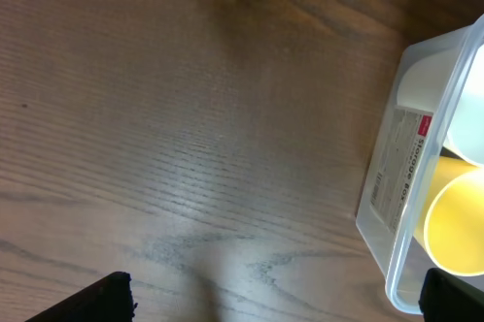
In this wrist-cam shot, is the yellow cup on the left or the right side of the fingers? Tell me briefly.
right

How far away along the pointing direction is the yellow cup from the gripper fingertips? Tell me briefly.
Approximately 124 millimeters.

